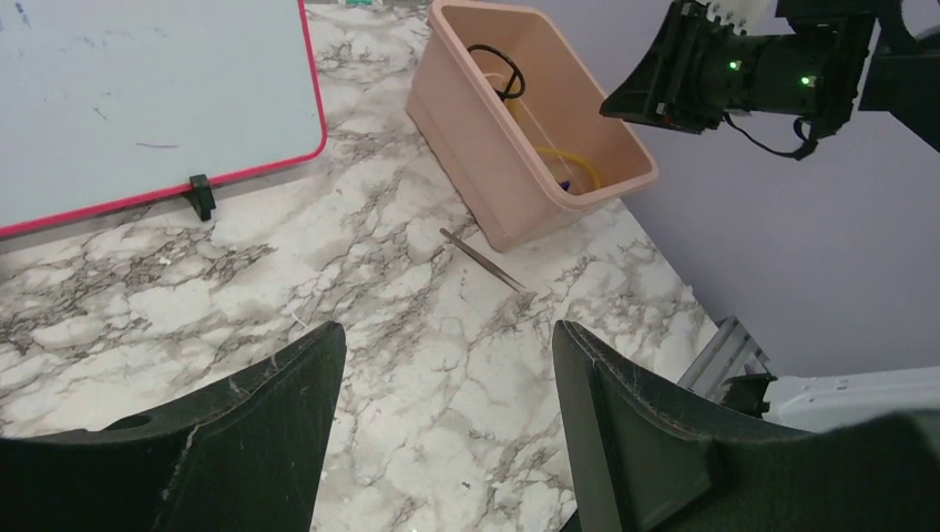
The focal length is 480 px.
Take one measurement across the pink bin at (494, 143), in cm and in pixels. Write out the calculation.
True span ≈ 23.2 cm
Edge pixels: (438, 158), (583, 67)
Span in the image = √((583 − 438)² + (158 − 67)²) = 171 px
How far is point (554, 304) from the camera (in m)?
0.608
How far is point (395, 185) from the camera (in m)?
0.569
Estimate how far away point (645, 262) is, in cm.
75.1
